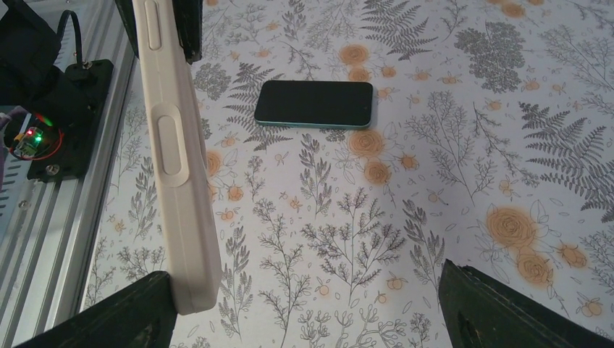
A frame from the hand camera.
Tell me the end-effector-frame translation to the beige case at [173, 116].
0.04 m to the left, 0.05 m up and 0.02 m forward
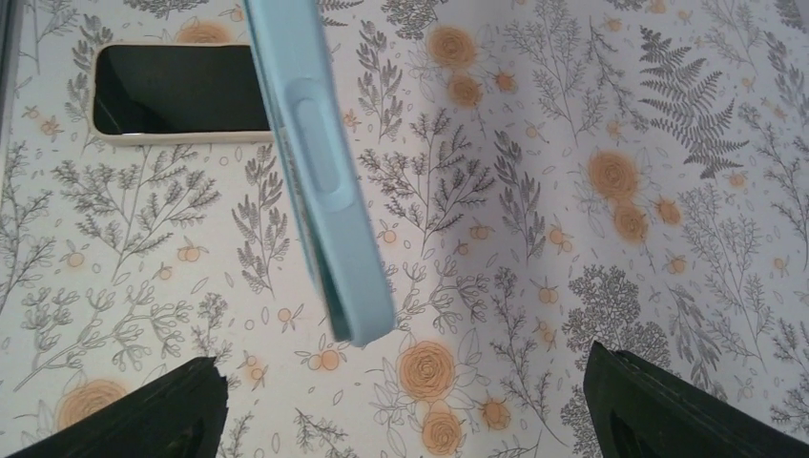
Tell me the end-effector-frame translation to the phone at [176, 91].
0.17 m to the left, 0.04 m up and 0.23 m forward
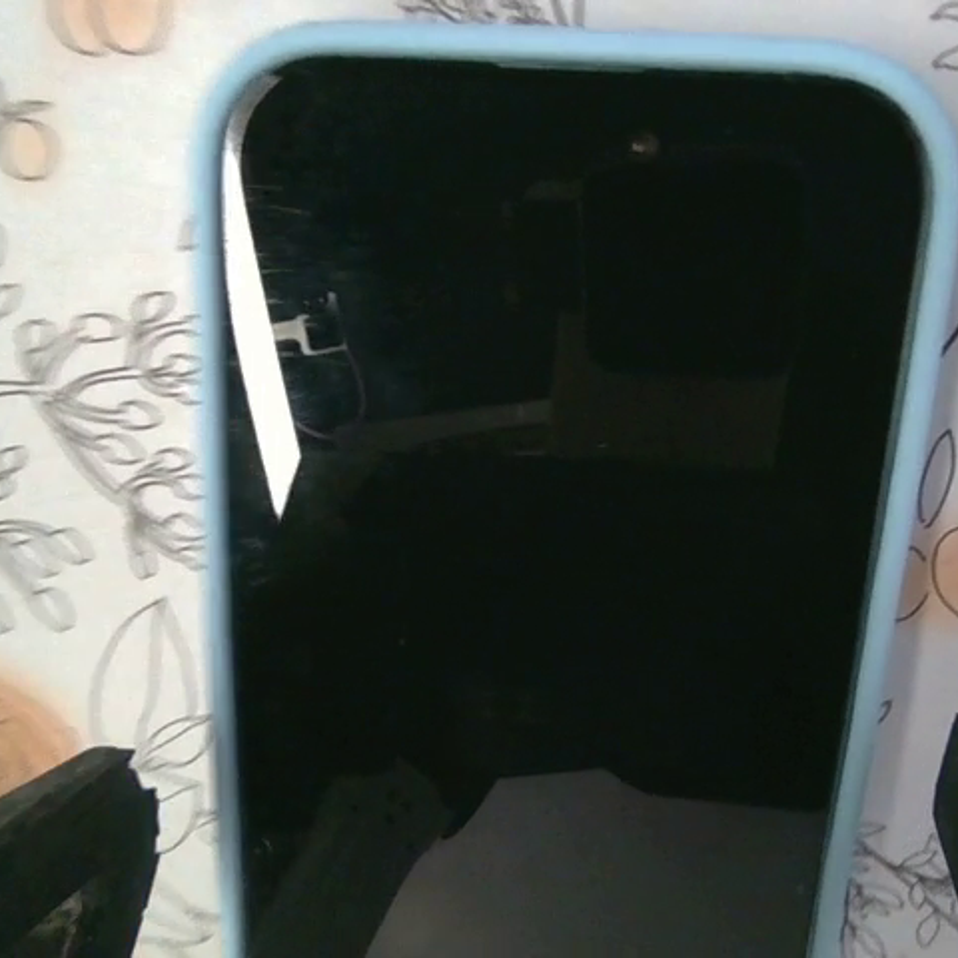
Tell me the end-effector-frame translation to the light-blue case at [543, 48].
0.00 m to the left, 0.07 m up and 0.03 m forward
